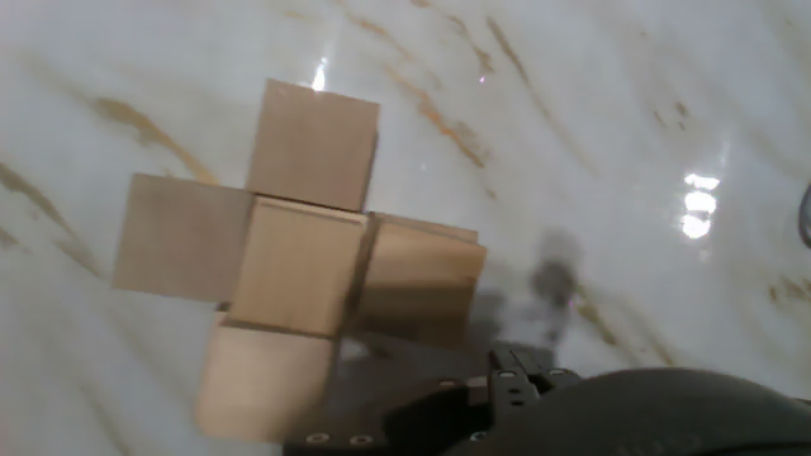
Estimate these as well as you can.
Find the true width of the block at [313, 146].

Probably around 59 millimetres.

